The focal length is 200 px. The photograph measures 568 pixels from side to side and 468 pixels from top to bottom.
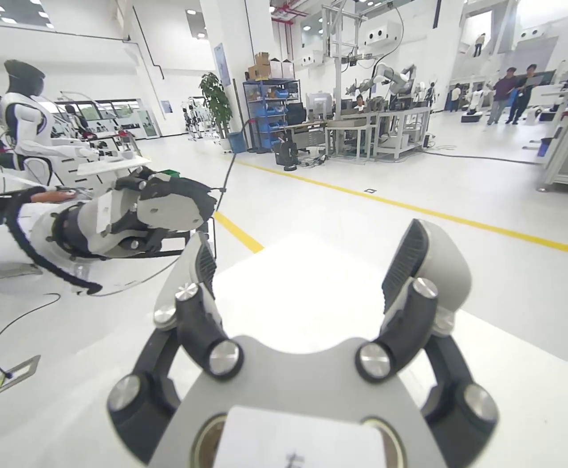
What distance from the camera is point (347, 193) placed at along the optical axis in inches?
99.48

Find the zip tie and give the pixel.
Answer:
(230, 165)

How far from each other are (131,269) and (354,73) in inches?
197.22

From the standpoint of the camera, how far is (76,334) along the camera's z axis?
1112mm

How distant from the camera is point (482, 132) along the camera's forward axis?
4456 mm

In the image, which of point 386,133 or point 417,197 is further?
point 386,133

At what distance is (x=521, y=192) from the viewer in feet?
6.85

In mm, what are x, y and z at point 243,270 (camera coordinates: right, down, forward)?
(-139, 126, 479)

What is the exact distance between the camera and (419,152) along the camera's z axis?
388.2 centimetres

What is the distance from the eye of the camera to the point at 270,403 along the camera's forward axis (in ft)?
0.16

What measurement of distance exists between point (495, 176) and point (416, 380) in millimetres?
3307

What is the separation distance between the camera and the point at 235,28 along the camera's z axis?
3990 millimetres

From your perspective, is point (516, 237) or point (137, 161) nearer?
point (516, 237)

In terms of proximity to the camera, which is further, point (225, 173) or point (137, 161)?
point (225, 173)

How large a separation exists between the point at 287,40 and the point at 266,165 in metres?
4.43

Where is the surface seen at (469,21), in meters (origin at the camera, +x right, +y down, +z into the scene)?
(3.976, -4.658, 4.653)

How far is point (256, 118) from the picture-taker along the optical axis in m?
4.61

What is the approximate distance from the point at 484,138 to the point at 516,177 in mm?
2328
